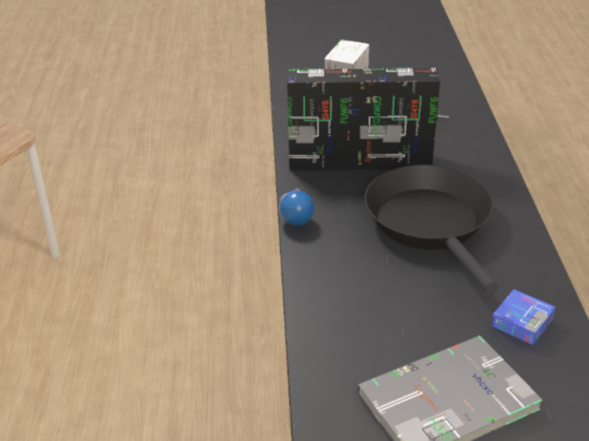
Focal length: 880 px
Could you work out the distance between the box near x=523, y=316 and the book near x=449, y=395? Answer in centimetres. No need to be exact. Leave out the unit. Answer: 21
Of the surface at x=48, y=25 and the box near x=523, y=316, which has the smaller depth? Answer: box near x=523, y=316
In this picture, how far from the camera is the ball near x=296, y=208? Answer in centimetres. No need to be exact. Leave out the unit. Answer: 162
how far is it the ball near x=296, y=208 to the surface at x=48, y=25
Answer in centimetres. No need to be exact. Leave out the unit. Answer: 313
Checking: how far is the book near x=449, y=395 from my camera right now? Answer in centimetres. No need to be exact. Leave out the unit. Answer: 130
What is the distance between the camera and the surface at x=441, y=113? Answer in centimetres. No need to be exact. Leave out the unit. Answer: 200
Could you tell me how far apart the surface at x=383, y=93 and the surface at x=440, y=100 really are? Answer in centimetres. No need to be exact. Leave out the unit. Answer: 38
